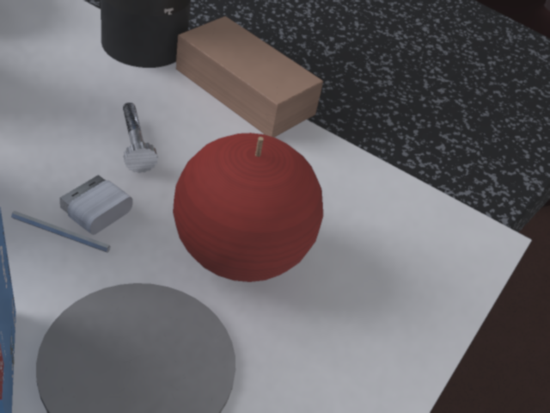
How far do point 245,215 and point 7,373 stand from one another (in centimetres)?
12.1

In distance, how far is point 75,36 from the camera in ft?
1.71

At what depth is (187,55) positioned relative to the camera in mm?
496

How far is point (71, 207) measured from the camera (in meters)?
0.39

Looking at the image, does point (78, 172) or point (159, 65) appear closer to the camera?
point (78, 172)

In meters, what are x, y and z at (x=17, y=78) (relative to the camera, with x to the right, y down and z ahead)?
(-0.165, -0.082, 0.480)

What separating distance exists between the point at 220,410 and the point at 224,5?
355mm

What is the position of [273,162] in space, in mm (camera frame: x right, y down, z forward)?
(-1, -21, 354)

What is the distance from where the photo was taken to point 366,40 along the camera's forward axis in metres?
0.58

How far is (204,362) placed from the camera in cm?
34.7

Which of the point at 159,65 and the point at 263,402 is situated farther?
the point at 159,65

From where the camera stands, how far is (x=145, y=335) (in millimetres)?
352

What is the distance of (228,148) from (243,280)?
0.214 feet

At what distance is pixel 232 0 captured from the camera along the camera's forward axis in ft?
1.94

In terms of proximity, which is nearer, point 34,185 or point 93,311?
point 93,311

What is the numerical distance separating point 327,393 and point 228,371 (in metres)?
0.05

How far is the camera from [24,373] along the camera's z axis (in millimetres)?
333
